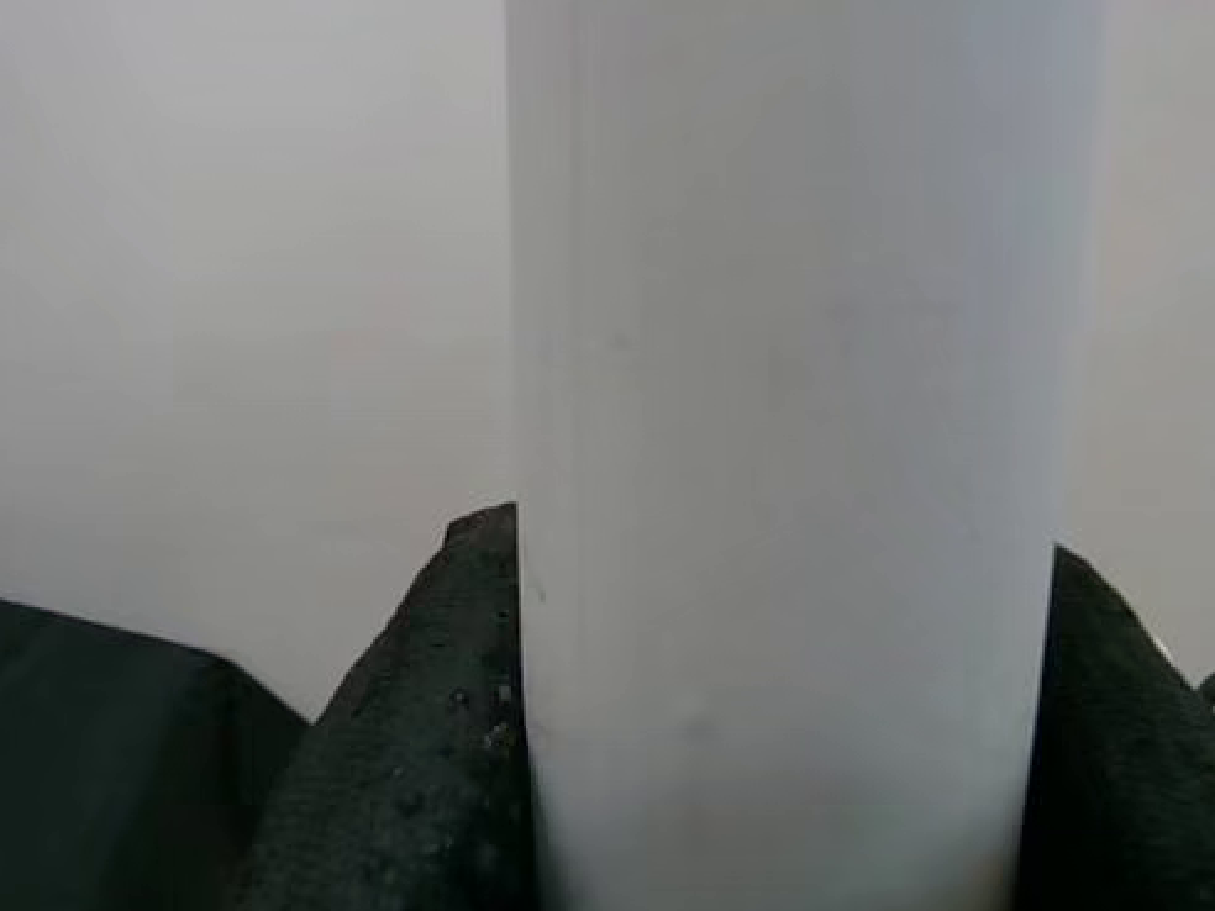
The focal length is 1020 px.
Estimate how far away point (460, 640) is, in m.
0.069
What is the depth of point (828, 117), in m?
0.053
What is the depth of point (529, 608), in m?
0.065
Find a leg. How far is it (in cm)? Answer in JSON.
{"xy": [796, 477], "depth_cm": 5.5}
